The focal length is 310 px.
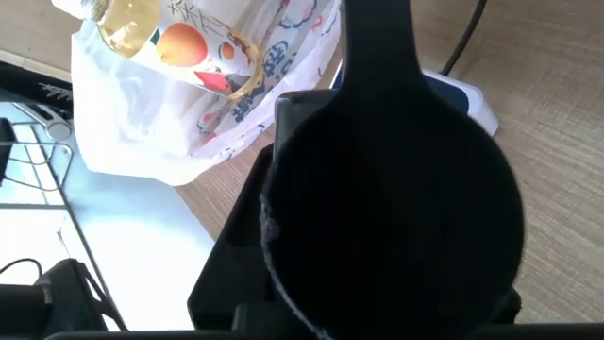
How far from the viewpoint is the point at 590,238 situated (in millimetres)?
173

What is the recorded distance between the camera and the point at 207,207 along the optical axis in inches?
14.51

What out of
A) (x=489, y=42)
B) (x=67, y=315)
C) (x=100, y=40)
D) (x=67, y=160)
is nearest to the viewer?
(x=489, y=42)

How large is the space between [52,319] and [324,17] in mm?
527

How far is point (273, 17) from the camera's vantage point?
1.115 feet

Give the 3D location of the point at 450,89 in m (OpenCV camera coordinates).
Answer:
(0.080, -0.042, 0.165)

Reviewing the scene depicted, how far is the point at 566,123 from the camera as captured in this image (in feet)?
0.613

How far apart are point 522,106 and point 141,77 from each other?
1.212 feet

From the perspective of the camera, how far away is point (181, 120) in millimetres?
387

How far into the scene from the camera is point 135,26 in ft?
0.782

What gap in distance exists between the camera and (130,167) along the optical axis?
0.294 metres

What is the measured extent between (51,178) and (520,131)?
3481mm

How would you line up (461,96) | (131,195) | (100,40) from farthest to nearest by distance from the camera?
(131,195)
(100,40)
(461,96)

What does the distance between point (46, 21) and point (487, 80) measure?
0.689 meters

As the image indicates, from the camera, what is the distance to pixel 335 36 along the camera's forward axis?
0.267 m

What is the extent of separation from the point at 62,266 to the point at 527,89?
623mm

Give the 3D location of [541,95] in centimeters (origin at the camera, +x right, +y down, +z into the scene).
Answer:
(15.3, -4.6, 19.6)

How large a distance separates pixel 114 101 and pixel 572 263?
39.9 centimetres

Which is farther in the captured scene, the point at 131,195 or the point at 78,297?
the point at 131,195

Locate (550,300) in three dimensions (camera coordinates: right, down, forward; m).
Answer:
(0.145, 0.078, 0.178)

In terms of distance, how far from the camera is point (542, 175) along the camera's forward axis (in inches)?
7.45

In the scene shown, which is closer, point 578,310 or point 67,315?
point 578,310

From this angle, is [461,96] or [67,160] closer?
[461,96]
